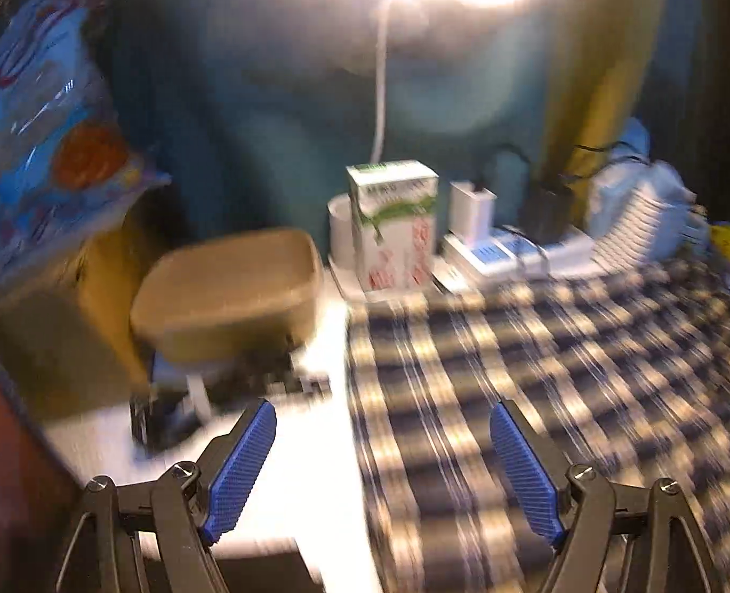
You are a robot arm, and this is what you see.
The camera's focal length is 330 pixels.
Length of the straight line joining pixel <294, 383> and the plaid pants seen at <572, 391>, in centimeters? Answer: 20.5 centimeters
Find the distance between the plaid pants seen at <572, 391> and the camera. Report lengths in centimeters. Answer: 19.7 centimeters
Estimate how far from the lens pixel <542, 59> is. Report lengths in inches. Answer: 7.3 inches
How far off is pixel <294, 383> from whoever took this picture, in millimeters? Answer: 226 millimeters
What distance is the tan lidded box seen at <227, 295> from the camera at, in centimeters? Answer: 23.0 centimeters
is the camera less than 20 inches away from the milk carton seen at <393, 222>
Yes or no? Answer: yes
